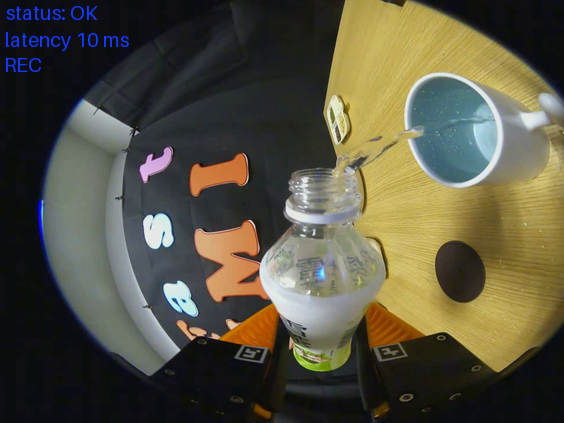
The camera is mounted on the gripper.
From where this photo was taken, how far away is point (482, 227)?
approx. 134 mm
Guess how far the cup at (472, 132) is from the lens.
approx. 93 mm
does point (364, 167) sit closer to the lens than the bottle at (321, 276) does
no
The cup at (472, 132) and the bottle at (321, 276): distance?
approx. 191 mm
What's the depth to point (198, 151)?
approx. 928 mm
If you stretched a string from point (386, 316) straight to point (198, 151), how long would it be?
approx. 1083 mm
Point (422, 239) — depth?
approx. 283 mm
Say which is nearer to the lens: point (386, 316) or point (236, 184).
point (386, 316)
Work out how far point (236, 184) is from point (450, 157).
approx. 814 mm
